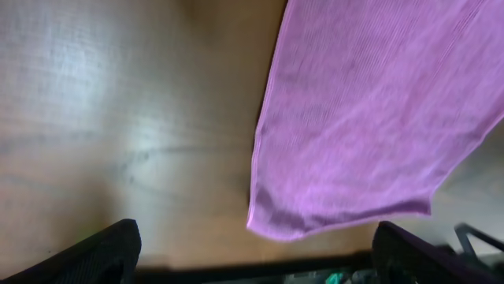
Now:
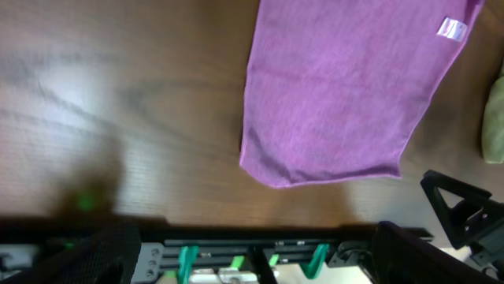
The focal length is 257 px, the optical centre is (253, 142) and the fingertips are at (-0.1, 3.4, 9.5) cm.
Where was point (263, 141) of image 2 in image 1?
[275, 196]
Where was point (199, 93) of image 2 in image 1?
[198, 158]
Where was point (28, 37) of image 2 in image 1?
out of view
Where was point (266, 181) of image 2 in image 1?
[277, 239]
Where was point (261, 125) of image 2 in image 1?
[273, 180]
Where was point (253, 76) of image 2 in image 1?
[263, 136]
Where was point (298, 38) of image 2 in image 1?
[324, 89]
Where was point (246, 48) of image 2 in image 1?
[255, 107]
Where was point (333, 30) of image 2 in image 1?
[371, 77]
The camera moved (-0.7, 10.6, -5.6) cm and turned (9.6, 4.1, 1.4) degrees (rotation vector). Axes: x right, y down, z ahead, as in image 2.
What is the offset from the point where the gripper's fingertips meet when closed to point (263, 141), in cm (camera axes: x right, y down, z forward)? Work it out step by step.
Match in image 1: (275, 196)
Lens distortion: small
Corrected for the turn = (275, 196) rotated by (-9.6, -4.1, -1.4) degrees = (259, 242)
Shift in y = 242 − 141 = 101 px
Pixels from centre = 242 − 142 = 100 px
Depth = (focal length × move down − pixels from centre × move ahead) ÷ shift = (257 × 10.6 − 100 × (-5.6)) ÷ 101 = (2724.2 − (-560)) ÷ 101 = 3284.2 ÷ 101 = 32.5 cm
Right of the camera = (x − centre x) × depth ÷ focal length = (263 − 253) × 32.5 ÷ 257 = 1.3 cm
Down from the camera = (y − centre y) × depth ÷ focal length = (141 − 142) × 32.5 ÷ 257 = -0.1 cm
From the fingertips = (right, down, depth) − fingertips = (1.3, -0.1, 32.5) − (-0.1, 3.4, 9.5) = (1.4, -3.5, 23.0) cm
Between the fingers? no
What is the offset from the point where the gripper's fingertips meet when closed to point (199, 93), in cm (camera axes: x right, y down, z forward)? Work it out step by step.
Match in image 1: (198, 158)
Lens distortion: small
Corrected for the turn = (198, 158) rotated by (-9.6, -4.1, -1.4) degrees = (178, 204)
Shift in y = 204 − 93 = 111 px
Pixels from centre = 204 − 142 = 62 px
Depth = (focal length × move down − pixels from centre × move ahead) ÷ shift = (257 × 10.6 − 62 × (-5.6)) ÷ 111 = (2724.2 − (-347.2)) ÷ 111 = 3071.4 ÷ 111 = 27.7 cm
Right of the camera = (x − centre x) × depth ÷ focal length = (199 − 253) × 27.7 ÷ 257 = -5.8 cm
Down from the camera = (y − centre y) × depth ÷ focal length = (93 − 142) × 27.7 ÷ 257 = -5.3 cm
From the fingertips = (right, down, depth) − fingertips = (-5.8, -5.3, 27.7) − (-0.1, 3.4, 9.5) = (-5.7, -8.7, 18.2) cm
Between the fingers? no
